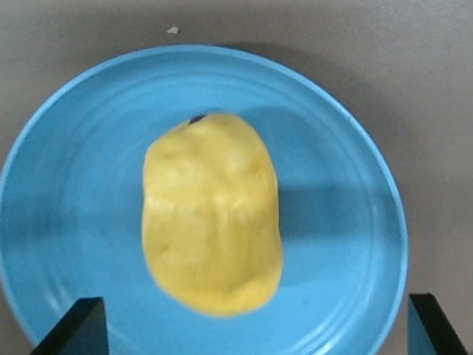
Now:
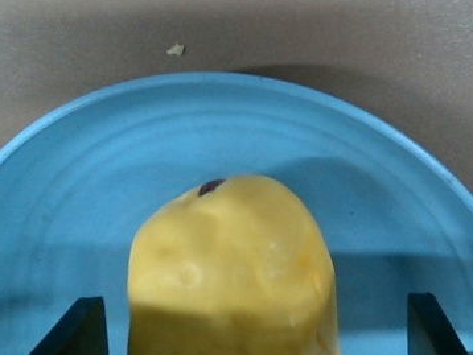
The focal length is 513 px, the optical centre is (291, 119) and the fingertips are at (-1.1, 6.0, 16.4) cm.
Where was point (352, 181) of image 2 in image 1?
[291, 122]
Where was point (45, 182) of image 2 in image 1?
[78, 121]
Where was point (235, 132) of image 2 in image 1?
[213, 87]
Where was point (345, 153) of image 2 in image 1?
[287, 103]
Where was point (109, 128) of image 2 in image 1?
[124, 83]
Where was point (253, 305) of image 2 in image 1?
[223, 187]
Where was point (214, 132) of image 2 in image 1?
[198, 87]
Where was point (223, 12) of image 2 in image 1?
[206, 5]
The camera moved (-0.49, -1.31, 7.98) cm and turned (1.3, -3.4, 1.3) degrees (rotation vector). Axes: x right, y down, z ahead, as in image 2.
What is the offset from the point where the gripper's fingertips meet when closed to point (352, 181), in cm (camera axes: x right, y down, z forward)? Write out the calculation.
Same point in image 1: (291, 122)
Lens distortion: small
Without the rotation = (291, 122) rotated by (-1.3, 3.4, -1.3) degrees = (322, 133)
Parallax in y = 133 − 181 = -48 px
Pixels from centre = 133 − 119 = 14 px
Depth = (focal length × move down − pixels from centre × move ahead) ÷ parallax = (513 × (-1.31) − 14 × 7.98) ÷ (-48) = (-672.03 − 111.72) ÷ (-48) = -783.75 ÷ (-48) = 16.3 cm
Right of the camera = (x − centre x) × depth ÷ focal length = (352 − 291) × 16.3 ÷ 513 = 1.9 cm
Down from the camera = (y − centre y) × depth ÷ focal length = (181 − 119) × 16.3 ÷ 513 = 2.0 cm
From the fingertips = (right, down, depth) − fingertips = (1.9, 2.0, 16.3) − (-1.1, 6.0, 16.4) = (3.0, -4.0, -0.1) cm
Would closing now pinch that exact spot? no
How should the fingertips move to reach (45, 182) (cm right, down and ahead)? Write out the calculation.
Same point in image 1: (78, 121)
Lens distortion: small
Without the rotation = (78, 121) rotated by (-1.3, 3.4, -1.3) degrees = (113, 137)
Parallax in x = 113 − 45 = 68 px
Pixels from centre = 113 − 291 = -178 px
Depth = (focal length × move right − pixels from centre × move ahead) ÷ parallax = (513 × (-0.49) − (-178) × 7.98) ÷ 68 = (-251.37 − (-1420.44)) ÷ 68 = 1169.07 ÷ 68 = 17.2 cm
Right of the camera = (x − centre x) × depth ÷ focal length = (45 − 291) × 17.2 ÷ 513 = -8.2 cm
Down from the camera = (y − centre y) × depth ÷ focal length = (182 − 119) × 17.2 ÷ 513 = 2.1 cm
From the fingertips = (right, down, depth) − fingertips = (-8.2, 2.1, 17.2) − (-1.1, 6.0, 16.4) = (-7.1, -3.9, 0.8) cm
Would closing now pinch that exact spot? no
